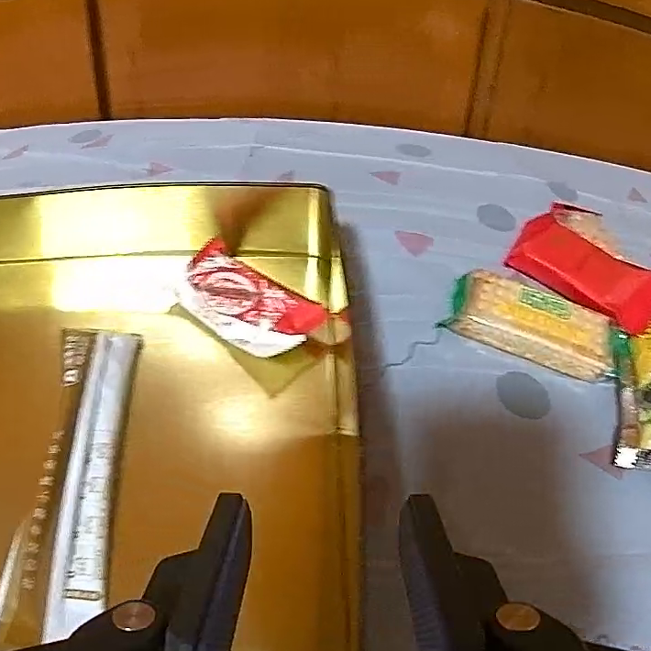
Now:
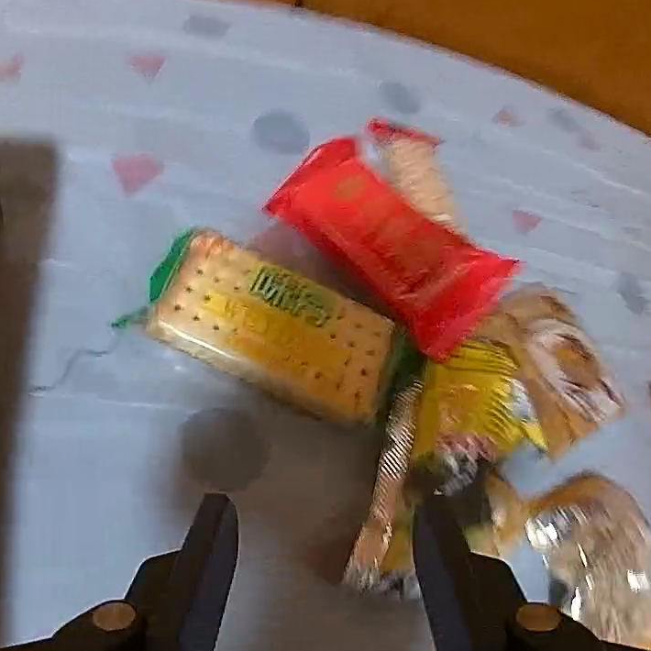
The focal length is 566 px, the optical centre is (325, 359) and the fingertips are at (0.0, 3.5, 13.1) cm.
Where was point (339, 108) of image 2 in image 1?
[528, 199]
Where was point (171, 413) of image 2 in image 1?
[485, 374]
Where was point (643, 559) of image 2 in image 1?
out of view
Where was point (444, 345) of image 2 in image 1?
[640, 326]
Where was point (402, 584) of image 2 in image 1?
out of view
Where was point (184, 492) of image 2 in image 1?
[507, 419]
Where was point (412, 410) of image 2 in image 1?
[630, 364]
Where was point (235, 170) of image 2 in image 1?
[478, 240]
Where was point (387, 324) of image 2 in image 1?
[603, 317]
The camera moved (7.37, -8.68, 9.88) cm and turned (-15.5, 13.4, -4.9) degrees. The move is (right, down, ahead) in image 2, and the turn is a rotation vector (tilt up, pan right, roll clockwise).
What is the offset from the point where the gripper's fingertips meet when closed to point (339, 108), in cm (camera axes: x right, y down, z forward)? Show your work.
Same point in image 1: (528, 199)
Lens distortion: too large to triangulate
Depth ~ 31.0 cm
Right of the camera ~ 0.8 cm
Down from the camera ~ -14.8 cm
Offset = (right, down, depth) - fingertips = (0.8, -14.8, 31.0) - (0.0, 3.5, 13.1) = (0.8, -18.3, 17.9) cm
Between the fingers? no
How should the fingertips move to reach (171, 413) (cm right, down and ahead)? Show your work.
Same point in image 1: (485, 374)
Lens distortion: small
Without the rotation = (485, 374) rotated by (15.5, -13.4, 4.9) degrees = (355, 228)
Disparity in y = 228 - 413 = -185 px
Pixels from centre = 228 - 359 = -131 px
Depth = (focal length * move down - pixels from centre * move ahead) / disparity = (566 * (-8.68) - (-131) * 9.88) / (-185) = (-4912.88 - (-1294.28)) / (-185) = -3618.6 / (-185) = 19.6 cm
Right of the camera ~ -5.5 cm
Down from the camera ~ 1.9 cm
Offset = (right, down, depth) - fingertips = (-5.5, 1.9, 19.6) - (0.0, 3.5, 13.1) = (-5.5, -1.6, 6.5) cm
Between the fingers? no
